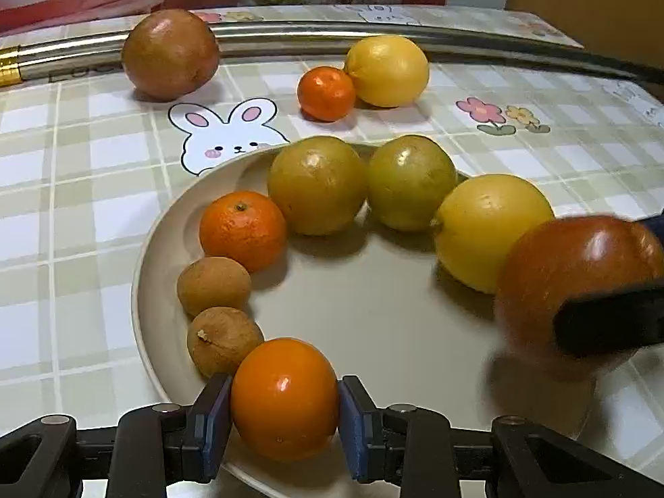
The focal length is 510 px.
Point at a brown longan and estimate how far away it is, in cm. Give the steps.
Position in the image: (224, 341)
Endpoints: (195, 365), (244, 312)
Apparent span = sqrt((244 - 195)^2 + (365 - 312)^2) = 72 px
Physical span ≈ 2.6 cm
Distance from the camera = focal length * physical span / apparent span = 510 * 2.6 / 72 = 18.4 cm
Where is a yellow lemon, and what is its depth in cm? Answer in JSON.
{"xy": [388, 71], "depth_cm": 32.1}
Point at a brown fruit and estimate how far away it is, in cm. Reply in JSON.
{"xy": [170, 54], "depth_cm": 30.0}
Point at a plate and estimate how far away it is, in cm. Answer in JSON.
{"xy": [359, 297], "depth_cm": 22.3}
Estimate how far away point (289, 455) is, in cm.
13.6
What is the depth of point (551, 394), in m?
0.185
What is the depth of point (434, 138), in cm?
33.5
